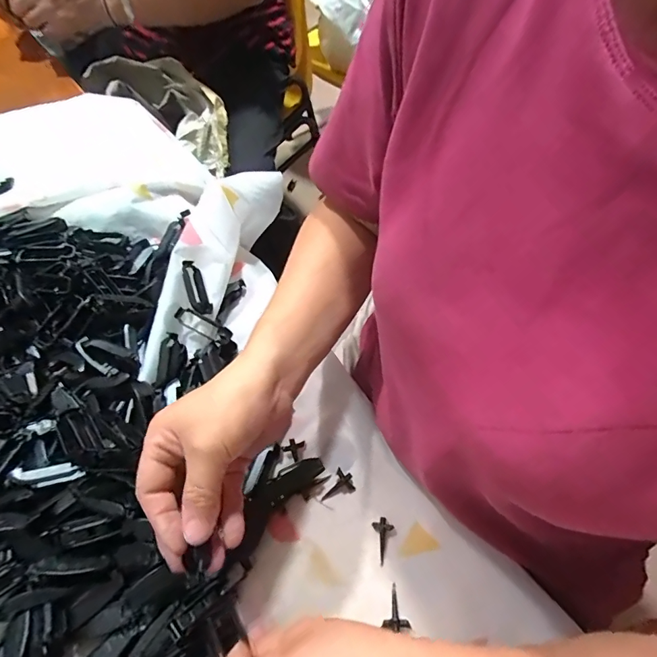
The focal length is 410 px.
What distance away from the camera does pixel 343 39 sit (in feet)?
3.544

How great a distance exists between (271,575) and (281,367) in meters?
0.174

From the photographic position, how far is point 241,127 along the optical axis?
0.720 meters

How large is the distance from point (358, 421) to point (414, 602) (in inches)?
5.56

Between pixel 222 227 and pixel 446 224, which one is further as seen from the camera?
pixel 222 227

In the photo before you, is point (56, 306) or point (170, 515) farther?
point (56, 306)

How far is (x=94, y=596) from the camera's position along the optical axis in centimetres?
29.7

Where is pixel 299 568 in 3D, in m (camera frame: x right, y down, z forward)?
(-0.023, 0.190, 0.324)

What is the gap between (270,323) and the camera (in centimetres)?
29.8

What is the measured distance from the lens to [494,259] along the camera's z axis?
19.5 centimetres

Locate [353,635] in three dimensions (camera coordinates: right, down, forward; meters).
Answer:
(0.014, 0.172, 0.229)

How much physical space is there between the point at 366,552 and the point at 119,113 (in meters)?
0.657

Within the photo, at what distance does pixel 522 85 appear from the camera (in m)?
0.177

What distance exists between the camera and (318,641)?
227mm

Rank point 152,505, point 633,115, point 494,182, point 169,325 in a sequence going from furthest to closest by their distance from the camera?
point 169,325
point 152,505
point 494,182
point 633,115

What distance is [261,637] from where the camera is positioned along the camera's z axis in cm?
26.1

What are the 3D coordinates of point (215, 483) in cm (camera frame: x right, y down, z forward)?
(-6.5, 8.9, 23.5)

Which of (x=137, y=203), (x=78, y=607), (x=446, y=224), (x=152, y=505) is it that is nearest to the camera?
(x=446, y=224)

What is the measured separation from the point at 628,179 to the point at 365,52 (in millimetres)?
181

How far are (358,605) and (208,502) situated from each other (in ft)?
0.530

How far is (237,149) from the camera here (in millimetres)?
709

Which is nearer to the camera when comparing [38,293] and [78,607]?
[78,607]

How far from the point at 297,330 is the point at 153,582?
20.7cm
